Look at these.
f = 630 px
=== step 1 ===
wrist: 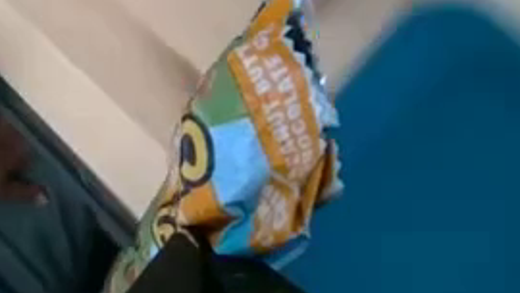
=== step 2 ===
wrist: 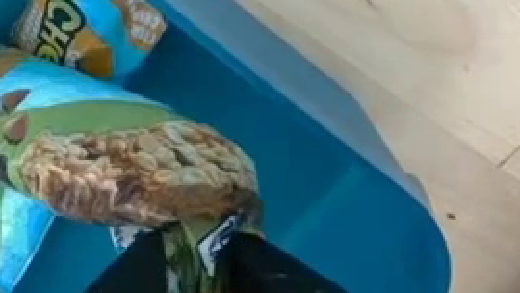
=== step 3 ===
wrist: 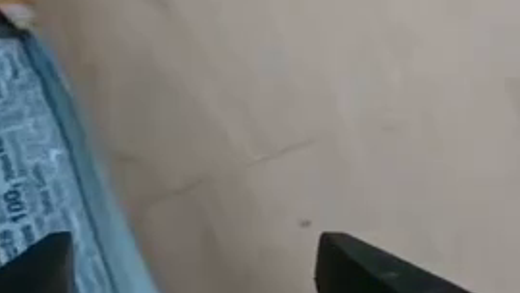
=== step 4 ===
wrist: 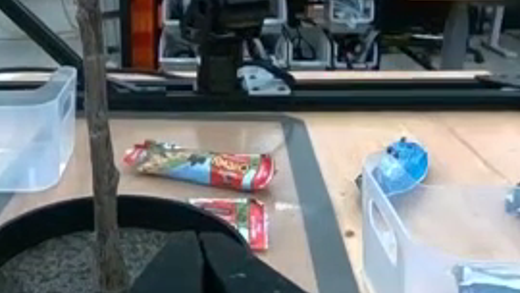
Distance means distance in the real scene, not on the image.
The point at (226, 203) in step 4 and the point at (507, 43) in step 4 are 372.4 centimetres apart.
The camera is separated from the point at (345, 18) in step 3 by 16.1 centimetres.
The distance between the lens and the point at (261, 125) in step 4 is 71.1 centimetres.
